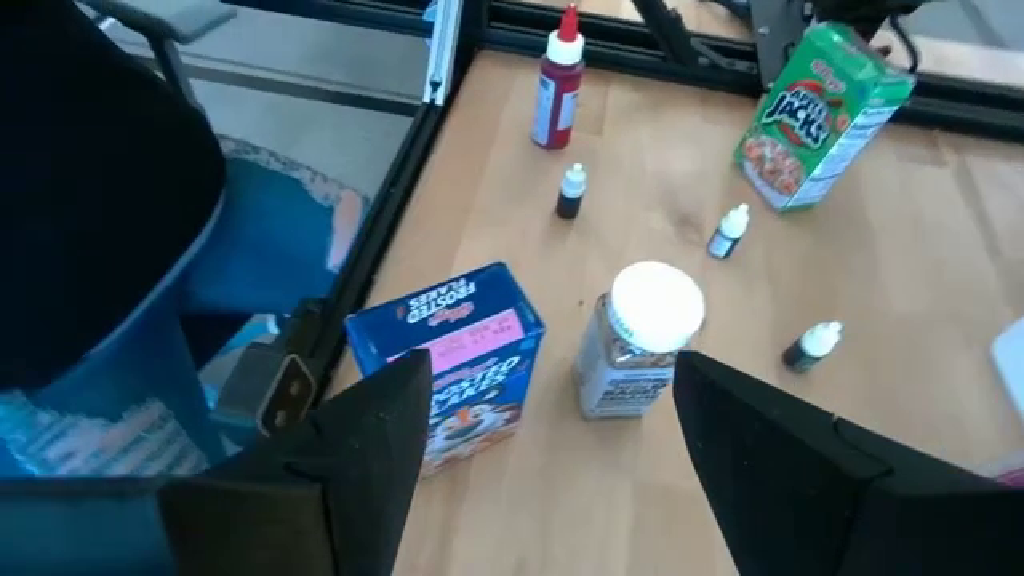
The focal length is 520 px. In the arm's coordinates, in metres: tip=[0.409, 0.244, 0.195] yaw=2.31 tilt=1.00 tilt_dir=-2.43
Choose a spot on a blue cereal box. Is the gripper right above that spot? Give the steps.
Blue cereal box: at (456, 346)
Spot straight below the gripper: (514, 553)
Offset right in the image ≈ -0.028 m
Offset up in the image ≈ 0.053 m
Image right, in the arm's axes = (cos(yaw), sin(yaw)) = (cos(2.31), sin(2.31)) = (-0.674, 0.739)
Image up, in the arm's axes = (-sin(yaw), cos(yaw)) = (-0.739, -0.674)
Move = offset right * image right + offset up * image up = -0.028 * (-0.674, 0.739) + 0.053 * (-0.739, -0.674) = (-0.020, -0.056) m
Target = tip + move = (0.409, 0.244) + (-0.020, -0.056) = (0.389, 0.188) m
Distance to move = sqrt((-0.020)^2 + (-0.056)^2) = 0.059 m
Lined up (within 0.02 m)? 0.059 >= 0.02, so no
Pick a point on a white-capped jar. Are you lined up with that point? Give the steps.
White-capped jar: at (642, 335)
Spot straight below the gripper: (514, 553)
Offset right in the image ≈ 0.056 m
Offset up in the image ≈ 0.075 m
Image right, in the arm's axes = (cos(yaw), sin(yaw)) = (cos(2.31), sin(2.31)) = (-0.674, 0.739)
Image up, in the arm's axes = (-sin(yaw), cos(yaw)) = (-0.739, -0.674)
Move = offset right * image right + offset up * image up = 0.056 * (-0.674, 0.739) + 0.075 * (-0.739, -0.674) = (-0.093, -0.009) m
Target = tip + move = (0.409, 0.244) + (-0.093, -0.009) = (0.316, 0.235) m
Distance to move = sqrt((-0.093)^2 + (-0.009)^2) = 0.093 m
Lined up (within 0.02 m)? 0.093 >= 0.02, so no
